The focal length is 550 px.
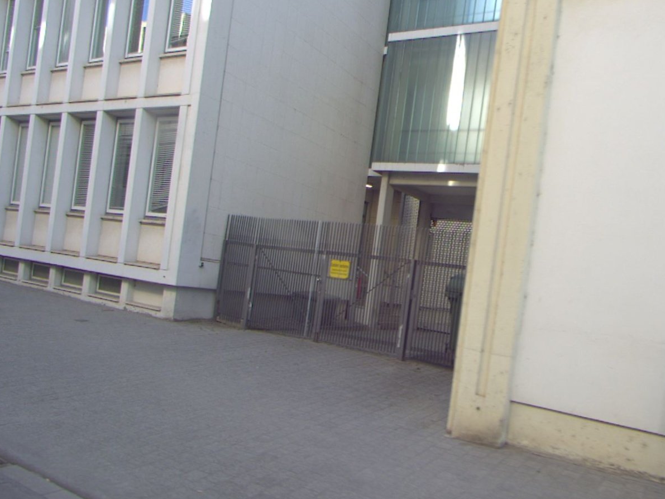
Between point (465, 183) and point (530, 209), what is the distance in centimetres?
877

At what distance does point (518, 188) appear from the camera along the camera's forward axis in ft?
16.3

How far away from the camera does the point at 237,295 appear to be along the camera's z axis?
37.9 feet

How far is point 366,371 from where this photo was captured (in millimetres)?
7805

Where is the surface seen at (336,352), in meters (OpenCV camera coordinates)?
(0.09, 1.66, 9.16)

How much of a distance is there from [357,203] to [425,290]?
685 cm

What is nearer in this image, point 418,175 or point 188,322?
point 188,322

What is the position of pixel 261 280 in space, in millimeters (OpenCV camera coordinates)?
(-1517, 674, 12410)

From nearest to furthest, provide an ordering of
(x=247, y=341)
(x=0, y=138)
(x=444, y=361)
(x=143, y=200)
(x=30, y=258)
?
(x=444, y=361), (x=247, y=341), (x=143, y=200), (x=30, y=258), (x=0, y=138)

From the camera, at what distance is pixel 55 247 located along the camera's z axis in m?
13.2

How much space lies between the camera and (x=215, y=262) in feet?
37.3

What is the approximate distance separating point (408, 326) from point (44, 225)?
9.44 meters

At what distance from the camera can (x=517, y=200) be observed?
495 cm

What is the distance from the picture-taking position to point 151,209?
1184 cm

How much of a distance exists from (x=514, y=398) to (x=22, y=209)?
42.2 ft

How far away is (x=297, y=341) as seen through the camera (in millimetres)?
9804

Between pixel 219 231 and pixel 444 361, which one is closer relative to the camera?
pixel 444 361

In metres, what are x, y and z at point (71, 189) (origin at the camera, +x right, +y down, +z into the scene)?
(-5.79, -1.25, 13.38)

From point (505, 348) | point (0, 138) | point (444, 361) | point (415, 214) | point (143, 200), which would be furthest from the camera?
point (415, 214)

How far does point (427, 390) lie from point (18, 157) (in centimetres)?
1264

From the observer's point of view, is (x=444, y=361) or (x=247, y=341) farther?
(x=247, y=341)

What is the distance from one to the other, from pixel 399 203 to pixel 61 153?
8936 mm

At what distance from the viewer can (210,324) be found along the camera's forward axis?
11029 millimetres
